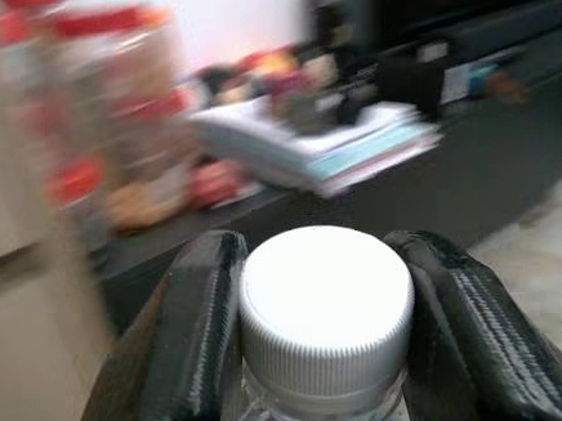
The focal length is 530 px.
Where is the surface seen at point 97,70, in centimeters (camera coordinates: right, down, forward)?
(-21.2, -16.3, 60.3)

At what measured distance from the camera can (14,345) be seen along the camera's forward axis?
343 mm

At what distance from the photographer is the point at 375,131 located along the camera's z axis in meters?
0.778

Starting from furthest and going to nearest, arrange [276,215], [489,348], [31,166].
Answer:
[276,215]
[31,166]
[489,348]

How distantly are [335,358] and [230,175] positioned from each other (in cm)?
67.5

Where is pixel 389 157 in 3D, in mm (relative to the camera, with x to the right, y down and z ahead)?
(160, -79, 775)

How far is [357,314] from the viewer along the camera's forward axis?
0.075m

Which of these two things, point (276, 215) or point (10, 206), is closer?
point (10, 206)

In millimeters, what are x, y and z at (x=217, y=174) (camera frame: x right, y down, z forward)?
(-90, -52, 742)

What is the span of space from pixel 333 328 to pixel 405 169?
0.807 meters

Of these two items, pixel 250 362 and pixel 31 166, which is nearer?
pixel 250 362

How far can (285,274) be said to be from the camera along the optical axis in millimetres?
81

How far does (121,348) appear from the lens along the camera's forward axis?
0.068 metres

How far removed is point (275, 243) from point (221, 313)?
0.86 inches

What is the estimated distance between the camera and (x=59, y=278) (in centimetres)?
34.8

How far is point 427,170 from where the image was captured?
88.7 centimetres

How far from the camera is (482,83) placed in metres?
0.954

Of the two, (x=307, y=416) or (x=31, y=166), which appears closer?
(x=307, y=416)

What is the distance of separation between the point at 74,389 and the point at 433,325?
14.76 inches

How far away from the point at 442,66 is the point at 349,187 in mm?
284

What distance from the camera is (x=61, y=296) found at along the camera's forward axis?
0.353 metres

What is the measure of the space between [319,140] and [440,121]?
266mm

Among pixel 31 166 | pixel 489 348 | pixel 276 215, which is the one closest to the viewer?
pixel 489 348
